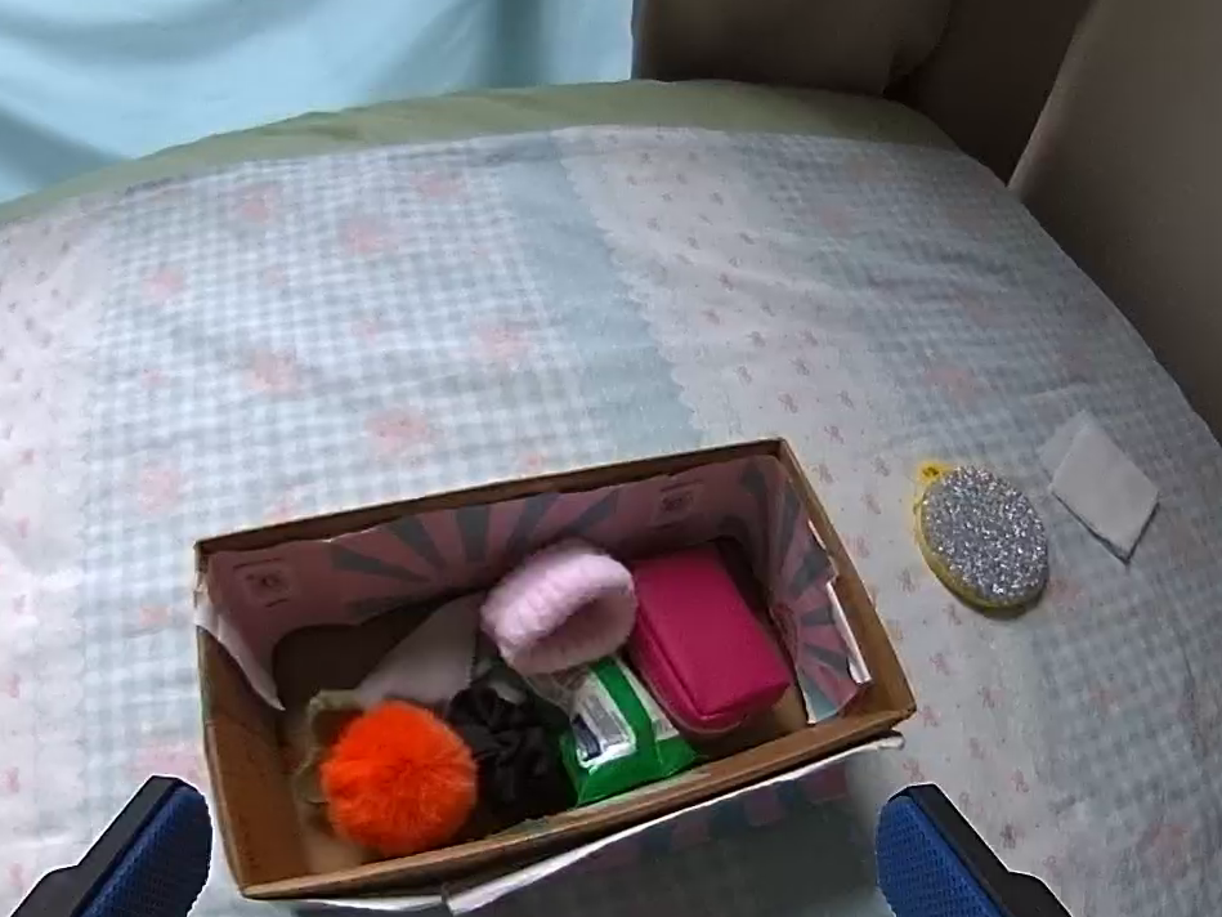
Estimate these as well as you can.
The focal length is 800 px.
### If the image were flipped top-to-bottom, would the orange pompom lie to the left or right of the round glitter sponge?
Left.

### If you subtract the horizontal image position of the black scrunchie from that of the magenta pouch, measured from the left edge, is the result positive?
Yes.

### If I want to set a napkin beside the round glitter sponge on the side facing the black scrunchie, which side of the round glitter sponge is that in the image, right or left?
Left.

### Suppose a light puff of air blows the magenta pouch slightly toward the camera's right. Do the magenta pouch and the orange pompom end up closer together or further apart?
Further apart.

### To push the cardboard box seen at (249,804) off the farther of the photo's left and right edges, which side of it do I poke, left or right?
Left.

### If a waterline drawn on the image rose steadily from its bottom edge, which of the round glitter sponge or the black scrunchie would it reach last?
The round glitter sponge.

